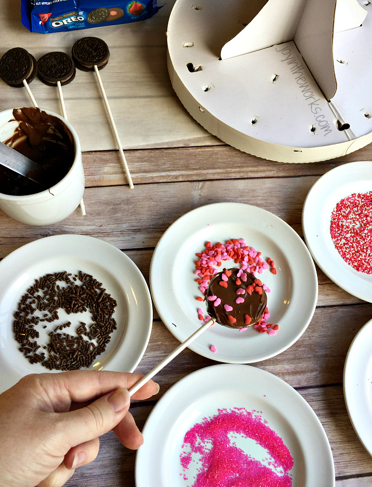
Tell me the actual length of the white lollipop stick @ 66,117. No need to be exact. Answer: 151 mm
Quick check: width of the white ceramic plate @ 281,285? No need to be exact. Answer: 171 mm
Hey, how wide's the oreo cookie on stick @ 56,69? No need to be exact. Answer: 42 mm
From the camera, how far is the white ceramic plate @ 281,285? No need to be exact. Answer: 523 mm
